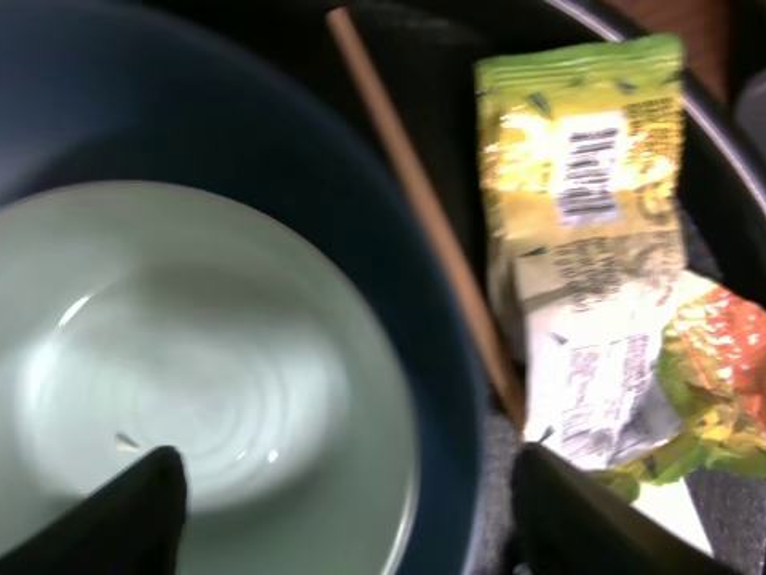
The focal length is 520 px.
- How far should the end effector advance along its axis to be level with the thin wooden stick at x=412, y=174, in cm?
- 8.0 cm
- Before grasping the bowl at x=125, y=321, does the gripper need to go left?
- yes
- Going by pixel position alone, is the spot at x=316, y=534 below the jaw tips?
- yes
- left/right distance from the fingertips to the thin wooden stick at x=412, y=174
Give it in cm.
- right 1.9 cm
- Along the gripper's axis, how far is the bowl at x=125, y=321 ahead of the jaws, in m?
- 0.064 m
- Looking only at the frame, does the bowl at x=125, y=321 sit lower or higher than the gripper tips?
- higher
